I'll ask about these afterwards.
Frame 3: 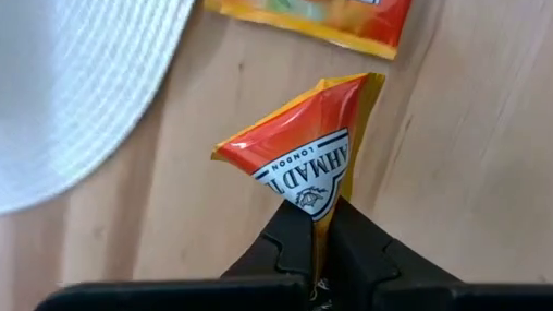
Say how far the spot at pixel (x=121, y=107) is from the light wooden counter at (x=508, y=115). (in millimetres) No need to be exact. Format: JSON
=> {"value_mm": 156}
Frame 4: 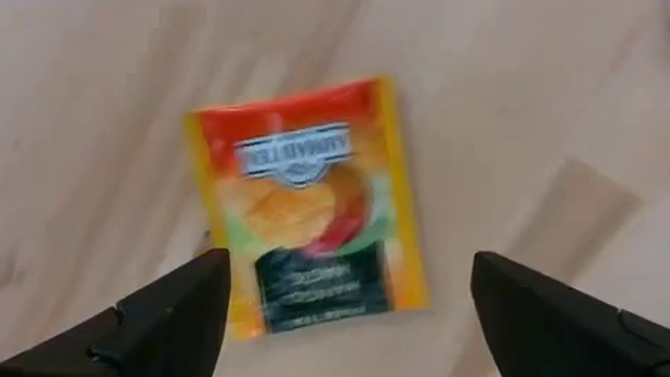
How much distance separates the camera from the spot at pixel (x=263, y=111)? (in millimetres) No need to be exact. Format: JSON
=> {"value_mm": 137}
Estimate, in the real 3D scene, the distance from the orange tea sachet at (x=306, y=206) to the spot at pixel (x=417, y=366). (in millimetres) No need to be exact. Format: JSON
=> {"value_mm": 72}
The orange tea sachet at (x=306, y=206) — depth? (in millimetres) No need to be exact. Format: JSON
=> {"value_mm": 143}
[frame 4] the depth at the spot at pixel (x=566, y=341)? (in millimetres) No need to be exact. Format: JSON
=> {"value_mm": 75}
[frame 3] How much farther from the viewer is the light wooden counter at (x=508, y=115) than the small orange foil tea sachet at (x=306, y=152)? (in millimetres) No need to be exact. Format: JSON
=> {"value_mm": 29}
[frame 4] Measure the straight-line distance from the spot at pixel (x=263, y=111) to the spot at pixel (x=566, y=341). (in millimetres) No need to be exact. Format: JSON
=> {"value_mm": 98}
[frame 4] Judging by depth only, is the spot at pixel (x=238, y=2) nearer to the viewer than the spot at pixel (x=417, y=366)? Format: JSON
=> {"value": true}
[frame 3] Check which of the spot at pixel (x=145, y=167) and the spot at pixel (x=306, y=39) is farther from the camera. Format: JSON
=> {"value": "spot at pixel (x=145, y=167)"}
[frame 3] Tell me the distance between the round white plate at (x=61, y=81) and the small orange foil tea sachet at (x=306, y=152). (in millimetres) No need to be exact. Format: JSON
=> {"value_mm": 140}
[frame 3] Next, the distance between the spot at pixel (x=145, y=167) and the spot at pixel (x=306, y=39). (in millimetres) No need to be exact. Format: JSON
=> {"value_mm": 93}
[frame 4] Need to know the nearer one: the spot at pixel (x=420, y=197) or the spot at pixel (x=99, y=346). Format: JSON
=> {"value": "spot at pixel (x=99, y=346)"}
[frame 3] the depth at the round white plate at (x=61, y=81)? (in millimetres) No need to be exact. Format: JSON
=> {"value_mm": 169}
